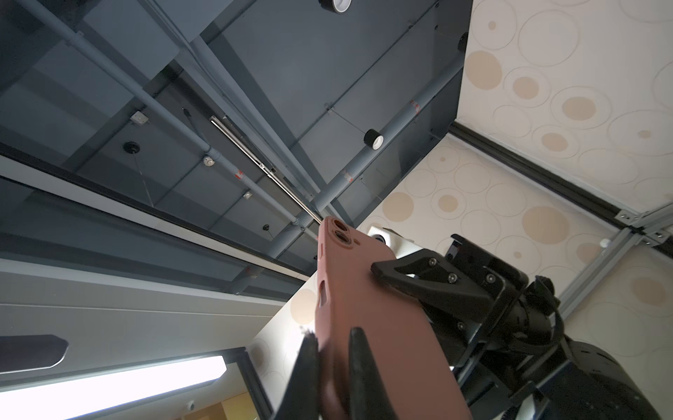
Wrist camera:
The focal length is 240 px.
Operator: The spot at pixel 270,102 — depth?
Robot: 94.7 in
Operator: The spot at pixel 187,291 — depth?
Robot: 81.9 in
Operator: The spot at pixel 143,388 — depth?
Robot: 18.2 in
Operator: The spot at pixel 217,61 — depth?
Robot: 59.8 in
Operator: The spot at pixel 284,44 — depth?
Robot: 85.2 in
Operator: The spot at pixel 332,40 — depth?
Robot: 95.6 in
